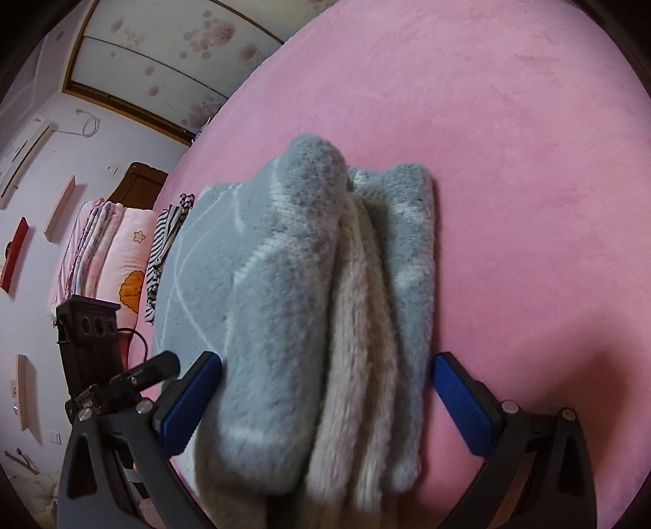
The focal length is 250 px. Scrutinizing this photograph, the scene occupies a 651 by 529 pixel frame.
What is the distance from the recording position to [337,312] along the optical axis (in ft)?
0.284

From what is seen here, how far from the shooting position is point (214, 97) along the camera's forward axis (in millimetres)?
1603

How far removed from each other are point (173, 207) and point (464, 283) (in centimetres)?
59.1

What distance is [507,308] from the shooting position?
0.077 m

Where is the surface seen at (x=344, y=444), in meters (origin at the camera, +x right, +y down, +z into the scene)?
(0.006, 0.057, 0.073)

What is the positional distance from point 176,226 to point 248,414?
538mm

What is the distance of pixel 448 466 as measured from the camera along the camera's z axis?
0.241 ft

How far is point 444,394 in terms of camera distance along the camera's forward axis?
82 mm

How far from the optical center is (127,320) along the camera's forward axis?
32.37 inches

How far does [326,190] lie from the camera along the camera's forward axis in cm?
8.9

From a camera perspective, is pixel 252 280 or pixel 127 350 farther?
pixel 127 350

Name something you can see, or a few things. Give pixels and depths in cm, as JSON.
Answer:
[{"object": "pillow", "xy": [126, 254], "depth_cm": 86.9}, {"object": "folded striped garment", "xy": [163, 248], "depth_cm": 45.8}]

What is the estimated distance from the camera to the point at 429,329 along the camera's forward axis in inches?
3.72

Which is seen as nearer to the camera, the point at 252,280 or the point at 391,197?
the point at 252,280

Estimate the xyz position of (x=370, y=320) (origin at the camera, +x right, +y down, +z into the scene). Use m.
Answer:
(0.016, 0.015, 0.089)

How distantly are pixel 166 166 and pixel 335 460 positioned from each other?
2.535 meters
